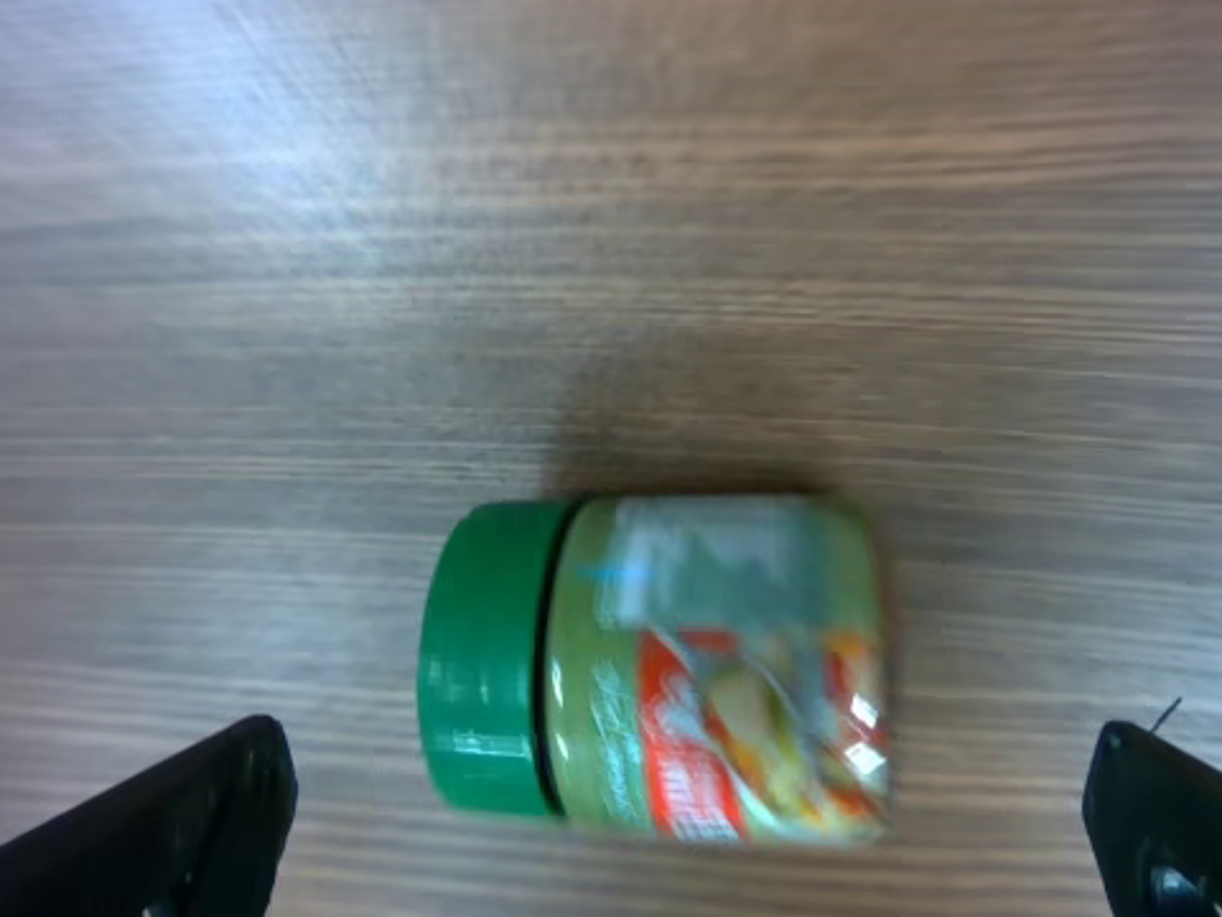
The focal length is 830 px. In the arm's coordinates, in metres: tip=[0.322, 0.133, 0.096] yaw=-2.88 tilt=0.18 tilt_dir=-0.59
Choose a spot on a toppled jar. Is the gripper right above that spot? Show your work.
Toppled jar: at (658, 668)
Going straight down, the gripper lands at: (730, 549)
Gap right in the image: about -0.011 m
Gap up in the image: about -0.017 m
Image right, in the arm's axes = (cos(yaw), sin(yaw)) = (cos(-2.88), sin(-2.88)) = (-0.966, -0.259)
Image up, in the arm's axes = (-sin(yaw), cos(yaw)) = (0.259, -0.966)
Move = gap right * image right + gap up * image up = -0.011 * (-0.966, -0.259) + (-0.017) * (0.259, -0.966) = (0.006, 0.019) m
Target = tip + move = (0.322, 0.133) + (0.006, 0.019) = (0.328, 0.152) m
Length of the move = sqrt(0.006^2 + 0.019^2) = 0.01992 m
Lined up (within 0.02 m)? 0.01992 < 0.02, so yes
